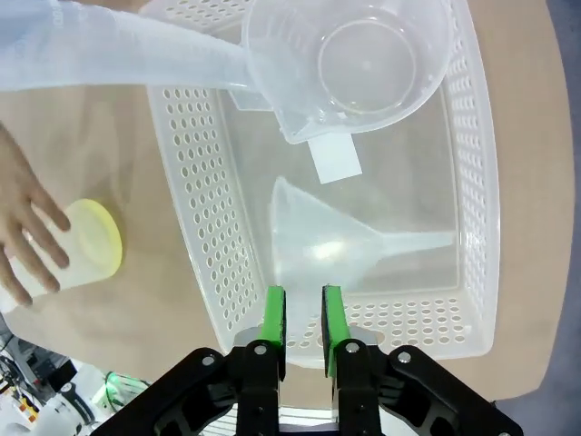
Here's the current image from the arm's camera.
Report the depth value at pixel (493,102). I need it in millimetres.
~212 millimetres
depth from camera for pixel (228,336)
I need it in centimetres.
~26.4 centimetres
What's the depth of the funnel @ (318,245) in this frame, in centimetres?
~29.4 centimetres
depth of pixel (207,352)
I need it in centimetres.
~9.9 centimetres
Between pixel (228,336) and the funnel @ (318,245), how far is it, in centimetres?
~11.3 centimetres
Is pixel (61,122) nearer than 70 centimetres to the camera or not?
yes
